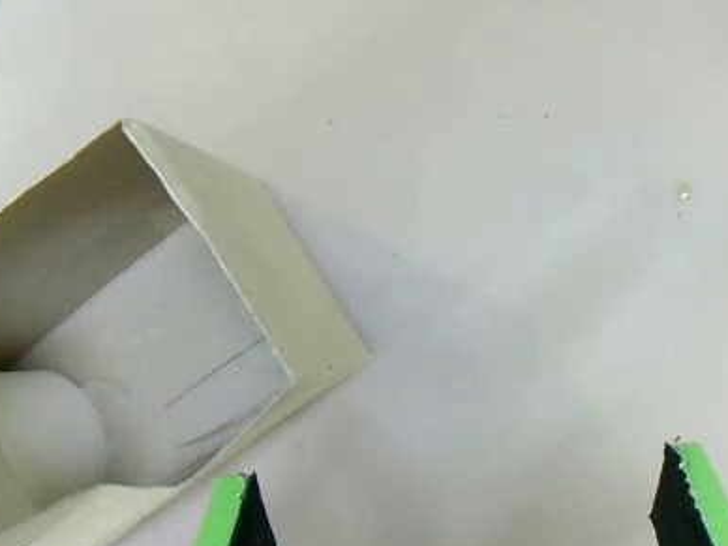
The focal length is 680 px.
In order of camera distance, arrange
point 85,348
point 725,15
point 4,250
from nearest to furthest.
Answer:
point 4,250 → point 725,15 → point 85,348

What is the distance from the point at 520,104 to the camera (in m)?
0.24

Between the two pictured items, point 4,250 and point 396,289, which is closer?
point 4,250

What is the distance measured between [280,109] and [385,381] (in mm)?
113

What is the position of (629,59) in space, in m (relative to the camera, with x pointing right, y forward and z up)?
(0.098, 0.233, 0.081)

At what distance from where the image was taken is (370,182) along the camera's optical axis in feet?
0.82

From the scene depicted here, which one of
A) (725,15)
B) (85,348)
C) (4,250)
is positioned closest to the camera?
(4,250)

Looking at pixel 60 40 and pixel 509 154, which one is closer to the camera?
pixel 509 154

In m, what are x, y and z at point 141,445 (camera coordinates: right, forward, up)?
(-0.091, 0.261, -0.069)

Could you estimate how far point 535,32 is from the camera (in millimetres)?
243

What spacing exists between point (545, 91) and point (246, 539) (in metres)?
0.19

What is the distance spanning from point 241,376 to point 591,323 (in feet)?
0.43

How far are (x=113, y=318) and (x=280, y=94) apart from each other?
113 mm

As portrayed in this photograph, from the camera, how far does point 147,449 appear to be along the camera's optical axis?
0.852ft

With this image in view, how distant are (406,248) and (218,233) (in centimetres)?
9.3

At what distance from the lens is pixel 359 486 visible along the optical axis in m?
0.24

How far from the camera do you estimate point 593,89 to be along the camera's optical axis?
0.23 m

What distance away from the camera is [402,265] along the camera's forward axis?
0.24 meters

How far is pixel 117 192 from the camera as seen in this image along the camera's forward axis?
0.21 metres

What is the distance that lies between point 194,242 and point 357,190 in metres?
0.07

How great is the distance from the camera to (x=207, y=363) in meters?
0.26

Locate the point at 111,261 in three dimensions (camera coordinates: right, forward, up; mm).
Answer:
(-99, 255, 5)

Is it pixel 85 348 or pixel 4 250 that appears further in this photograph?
pixel 85 348
